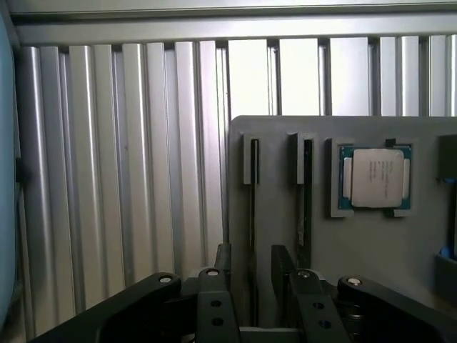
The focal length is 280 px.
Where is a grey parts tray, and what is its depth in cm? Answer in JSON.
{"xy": [390, 249], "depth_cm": 21.8}
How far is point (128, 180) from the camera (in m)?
0.222
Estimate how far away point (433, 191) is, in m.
0.217
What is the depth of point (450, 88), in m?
0.223
